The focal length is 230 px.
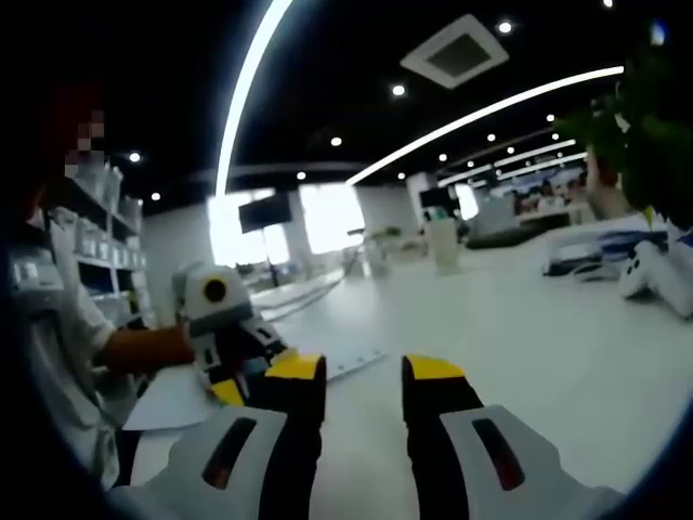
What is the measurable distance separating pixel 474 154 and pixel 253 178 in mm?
5043

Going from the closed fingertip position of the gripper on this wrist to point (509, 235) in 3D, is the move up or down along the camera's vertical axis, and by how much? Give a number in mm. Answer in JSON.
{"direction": "up", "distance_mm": 119}

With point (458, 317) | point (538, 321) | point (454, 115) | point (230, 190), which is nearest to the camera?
point (538, 321)

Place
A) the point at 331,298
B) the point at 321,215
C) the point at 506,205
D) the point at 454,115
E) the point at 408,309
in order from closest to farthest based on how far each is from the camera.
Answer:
the point at 408,309, the point at 331,298, the point at 506,205, the point at 454,115, the point at 321,215

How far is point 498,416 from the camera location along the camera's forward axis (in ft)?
0.159

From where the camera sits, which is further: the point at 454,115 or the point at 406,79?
the point at 454,115

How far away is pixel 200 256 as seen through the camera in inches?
143.61

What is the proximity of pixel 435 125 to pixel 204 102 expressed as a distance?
3.924m

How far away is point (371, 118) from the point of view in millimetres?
3387

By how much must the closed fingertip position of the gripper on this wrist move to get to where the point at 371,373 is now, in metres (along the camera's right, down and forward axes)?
(0.000, 0.058, 0.067)

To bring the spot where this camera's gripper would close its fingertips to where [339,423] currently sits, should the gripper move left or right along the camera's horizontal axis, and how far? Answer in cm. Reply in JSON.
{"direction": "left", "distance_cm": 2.6}

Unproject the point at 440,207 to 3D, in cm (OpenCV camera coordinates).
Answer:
(153.3, -85.7, 416.3)

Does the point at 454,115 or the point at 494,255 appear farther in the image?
the point at 454,115

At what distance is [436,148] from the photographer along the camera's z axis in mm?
4963

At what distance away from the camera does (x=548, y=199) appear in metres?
2.748

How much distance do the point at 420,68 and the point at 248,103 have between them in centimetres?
212.1

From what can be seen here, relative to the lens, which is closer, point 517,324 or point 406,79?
point 517,324

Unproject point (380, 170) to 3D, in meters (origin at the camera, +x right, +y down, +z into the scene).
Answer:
(0.517, -2.039, 5.491)

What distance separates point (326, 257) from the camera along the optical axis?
196.19 inches

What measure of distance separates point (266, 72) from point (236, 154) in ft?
6.437

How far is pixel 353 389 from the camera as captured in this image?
0.566 feet

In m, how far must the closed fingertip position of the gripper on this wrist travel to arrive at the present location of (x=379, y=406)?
0.060

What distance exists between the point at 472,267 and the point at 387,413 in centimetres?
48.4

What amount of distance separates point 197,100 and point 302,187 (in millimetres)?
3400

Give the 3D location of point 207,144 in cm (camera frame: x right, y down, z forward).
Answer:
(-232.0, -163.8, 265.2)

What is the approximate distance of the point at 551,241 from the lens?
1.730 ft

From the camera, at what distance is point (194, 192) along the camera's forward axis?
3687 mm
